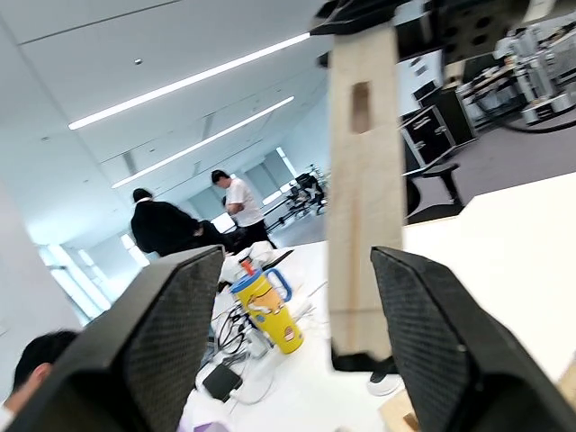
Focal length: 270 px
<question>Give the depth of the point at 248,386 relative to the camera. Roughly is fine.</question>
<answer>638 mm</answer>
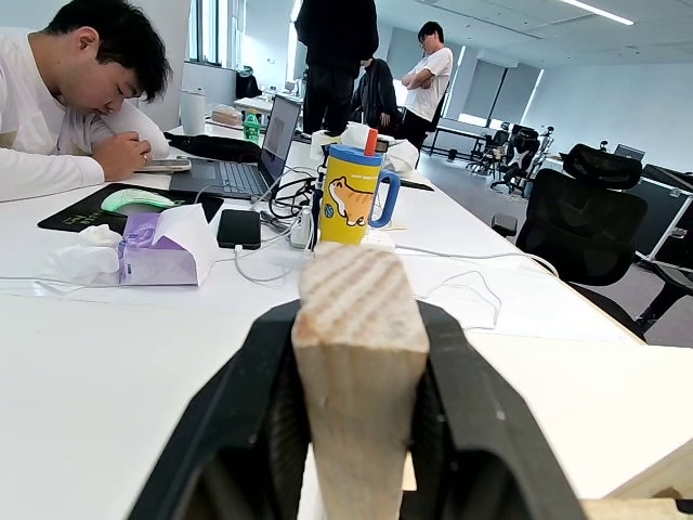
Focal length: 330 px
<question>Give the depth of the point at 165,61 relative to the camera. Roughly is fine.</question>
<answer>845 mm</answer>
